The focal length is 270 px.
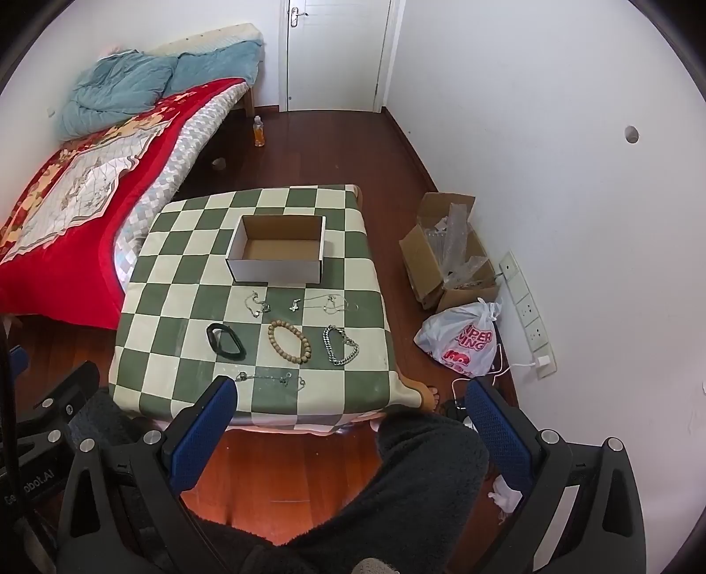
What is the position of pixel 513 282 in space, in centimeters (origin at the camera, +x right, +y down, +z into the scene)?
(55.3, -6.0, 80.9)

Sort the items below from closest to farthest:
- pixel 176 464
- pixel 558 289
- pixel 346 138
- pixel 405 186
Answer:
pixel 176 464 → pixel 558 289 → pixel 405 186 → pixel 346 138

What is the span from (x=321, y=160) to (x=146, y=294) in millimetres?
1375

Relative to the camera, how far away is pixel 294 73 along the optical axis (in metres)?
1.633

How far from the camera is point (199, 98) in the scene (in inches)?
40.92

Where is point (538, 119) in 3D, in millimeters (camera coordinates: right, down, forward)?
(574, -550, 543)

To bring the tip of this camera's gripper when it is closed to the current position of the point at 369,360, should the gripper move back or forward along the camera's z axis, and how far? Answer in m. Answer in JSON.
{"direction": "forward", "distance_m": 0.321}

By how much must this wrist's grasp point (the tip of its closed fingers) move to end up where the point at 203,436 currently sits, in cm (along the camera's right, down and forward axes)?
(-5.0, 0.9, -5.7)

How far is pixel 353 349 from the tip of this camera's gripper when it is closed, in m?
0.332

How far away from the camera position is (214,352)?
426 mm

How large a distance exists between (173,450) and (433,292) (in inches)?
35.79

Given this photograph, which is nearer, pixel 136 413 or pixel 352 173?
pixel 136 413

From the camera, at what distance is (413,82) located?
54.04 inches

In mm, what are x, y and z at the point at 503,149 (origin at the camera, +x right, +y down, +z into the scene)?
(544, -541, 754)

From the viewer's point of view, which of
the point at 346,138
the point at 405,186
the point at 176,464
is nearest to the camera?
the point at 176,464

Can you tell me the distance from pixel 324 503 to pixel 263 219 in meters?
0.781

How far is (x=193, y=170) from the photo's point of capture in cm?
139.3

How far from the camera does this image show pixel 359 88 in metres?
1.835

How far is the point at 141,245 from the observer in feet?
1.825

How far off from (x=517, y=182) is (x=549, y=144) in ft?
0.643

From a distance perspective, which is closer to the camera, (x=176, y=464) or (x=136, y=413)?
(x=176, y=464)

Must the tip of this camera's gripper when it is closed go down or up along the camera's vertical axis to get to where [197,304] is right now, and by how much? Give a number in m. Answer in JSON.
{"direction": "up", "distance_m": 0.027}

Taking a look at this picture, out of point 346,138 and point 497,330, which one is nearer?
point 497,330

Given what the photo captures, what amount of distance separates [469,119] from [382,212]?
634 mm

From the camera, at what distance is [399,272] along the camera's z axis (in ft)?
3.652

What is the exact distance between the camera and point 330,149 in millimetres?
1596

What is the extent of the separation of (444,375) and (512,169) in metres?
0.760
